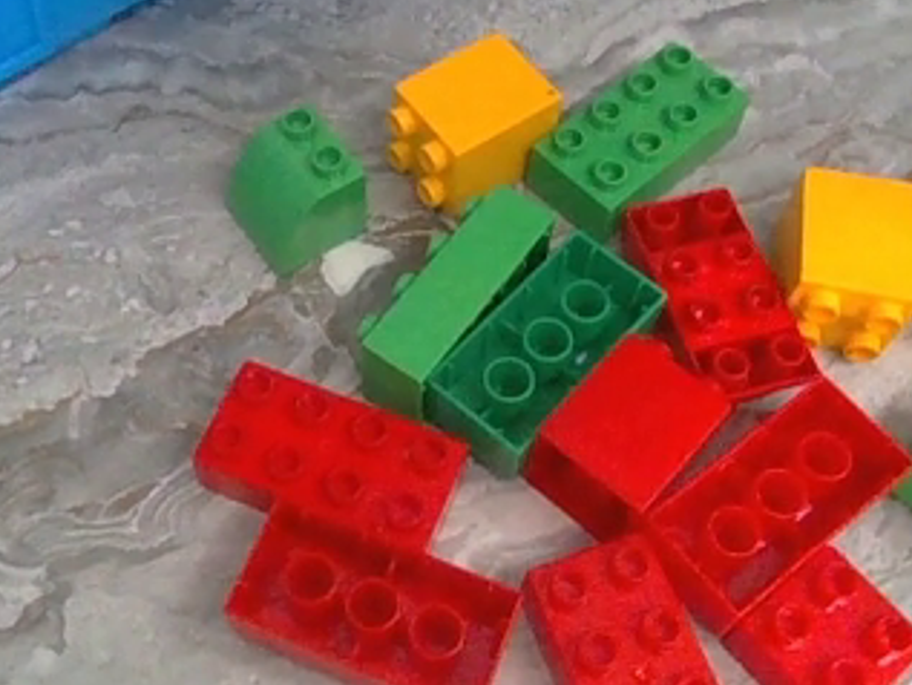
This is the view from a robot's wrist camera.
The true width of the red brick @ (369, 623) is 3.2 centimetres.
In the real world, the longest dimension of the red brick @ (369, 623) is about 6.4 centimetres.
